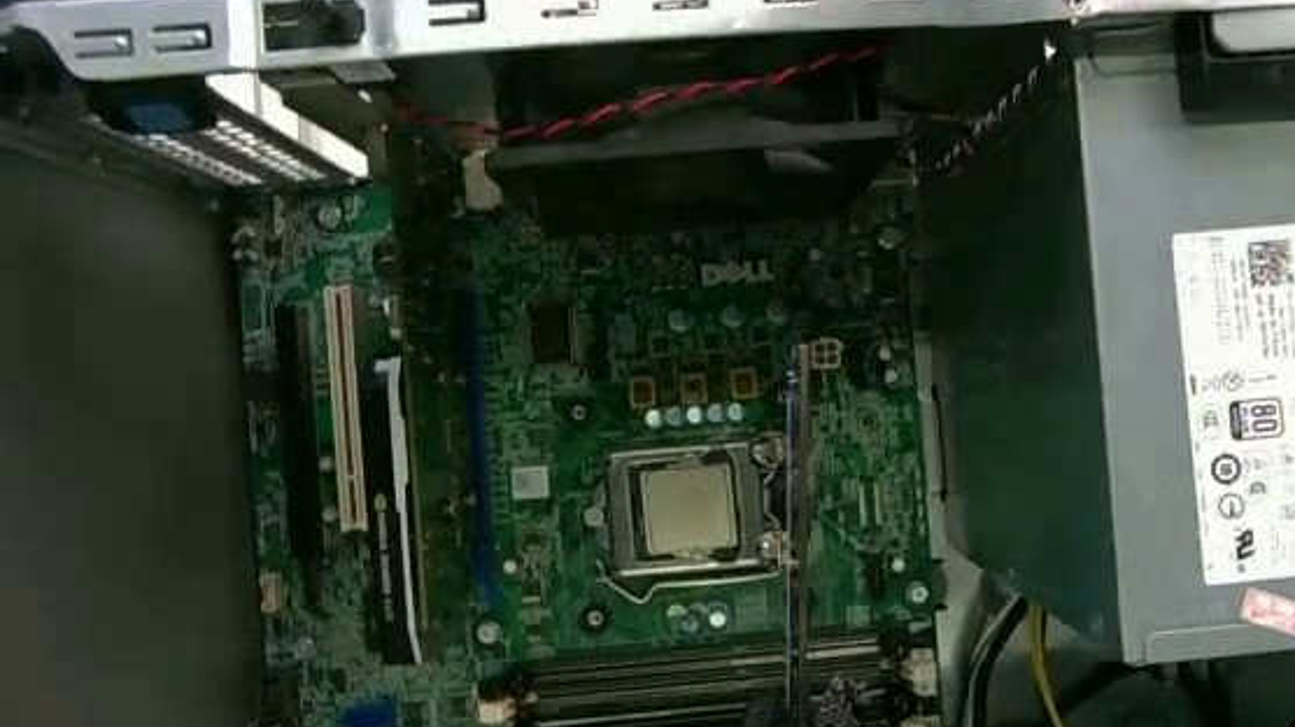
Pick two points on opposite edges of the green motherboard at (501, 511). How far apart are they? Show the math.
Actual span ≈ 24.4 cm
Edge pixels: (256, 523), (926, 491)
Span in the image = sqrt((926 - 256)^2 + (523 - 491)^2) = 671 px
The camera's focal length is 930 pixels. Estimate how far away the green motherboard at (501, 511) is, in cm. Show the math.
Distance = focal length * actual span / span in the image = 930 * 24.4 / 671 = 33.8 cm
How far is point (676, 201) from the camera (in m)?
0.26
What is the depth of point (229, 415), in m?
0.33
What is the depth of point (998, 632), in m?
0.33
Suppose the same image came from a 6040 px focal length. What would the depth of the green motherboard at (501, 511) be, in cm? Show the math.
Distance = focal length * actual span / span in the image = 6040 * 24.4 / 671 = 219.6 cm
